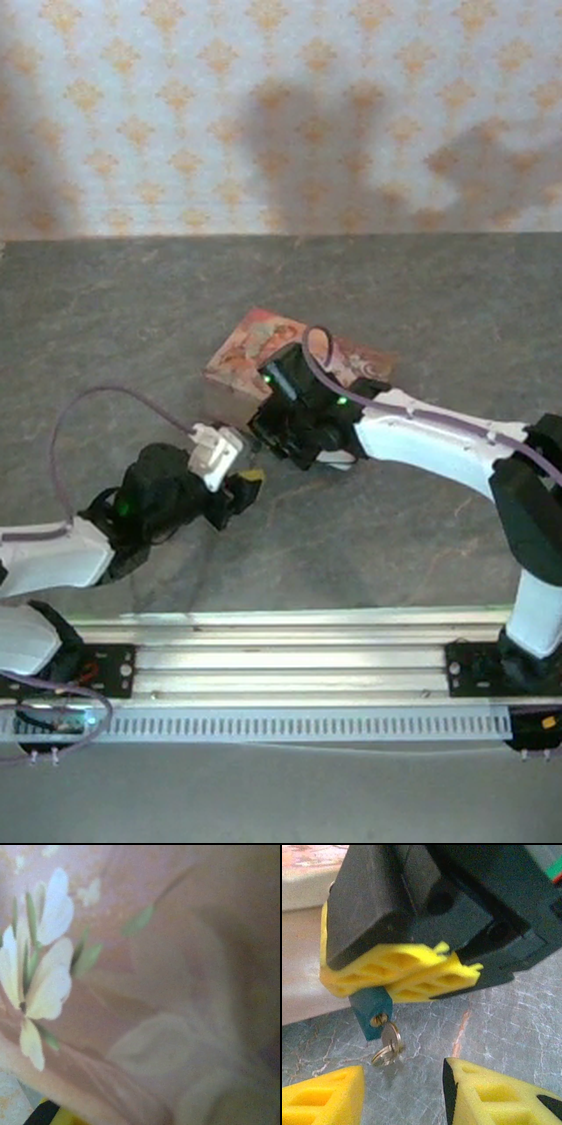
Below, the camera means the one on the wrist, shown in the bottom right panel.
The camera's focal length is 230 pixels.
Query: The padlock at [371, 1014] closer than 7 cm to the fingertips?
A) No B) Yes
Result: B) Yes
